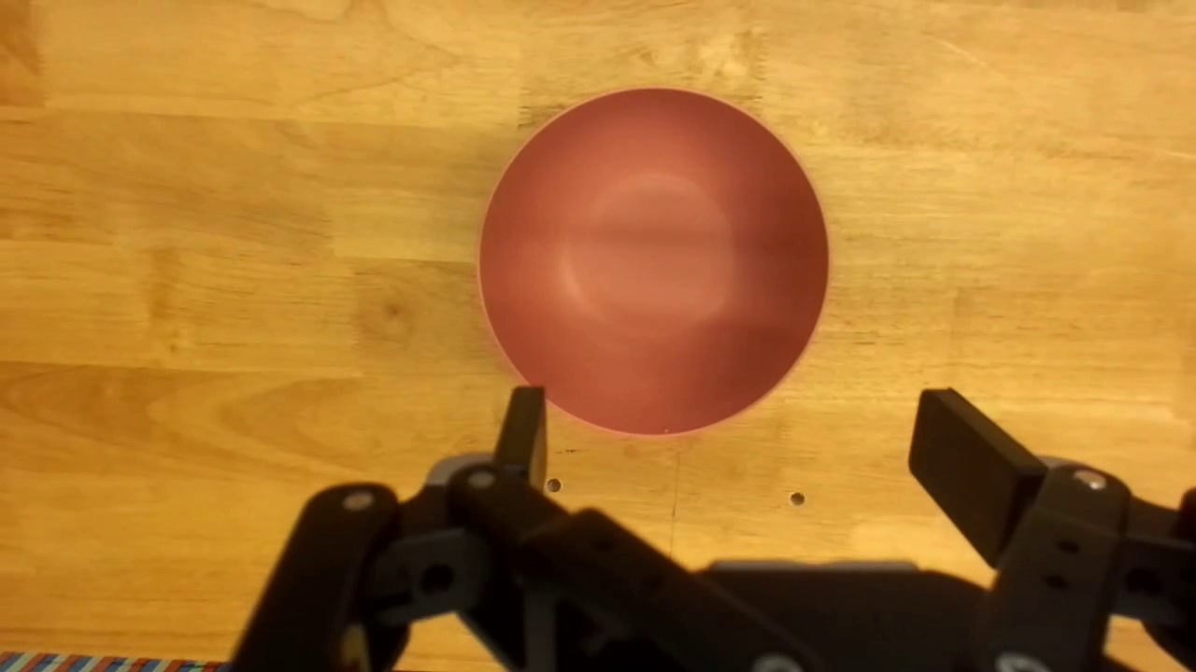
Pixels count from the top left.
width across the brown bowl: 0.17 m.
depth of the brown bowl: 0.40 m.
